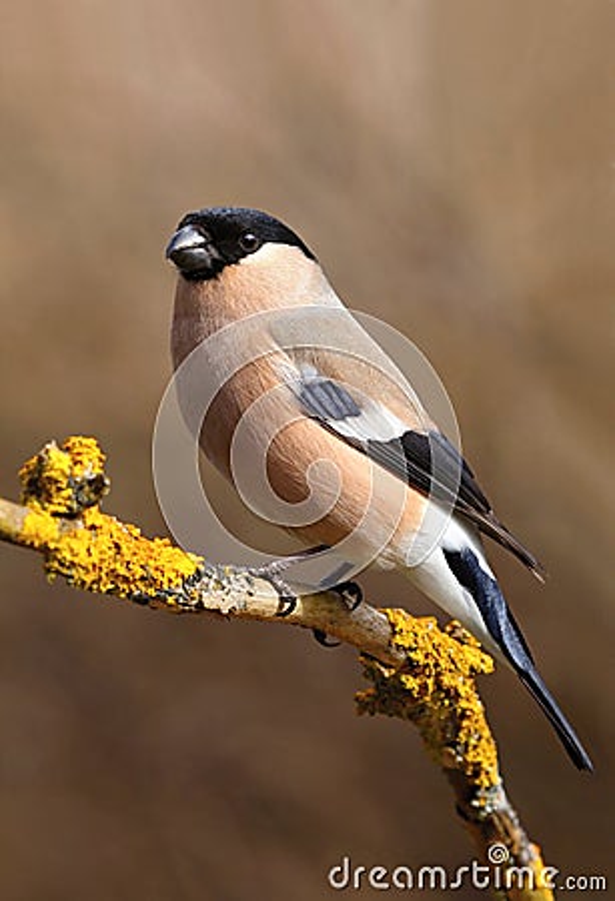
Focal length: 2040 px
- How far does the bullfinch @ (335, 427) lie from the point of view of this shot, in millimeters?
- 429 mm
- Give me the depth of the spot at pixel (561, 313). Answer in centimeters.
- 54.9 cm
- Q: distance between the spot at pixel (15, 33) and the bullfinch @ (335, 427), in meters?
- 0.166 m
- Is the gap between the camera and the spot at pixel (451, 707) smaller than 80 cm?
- yep
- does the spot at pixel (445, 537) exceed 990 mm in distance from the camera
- nope
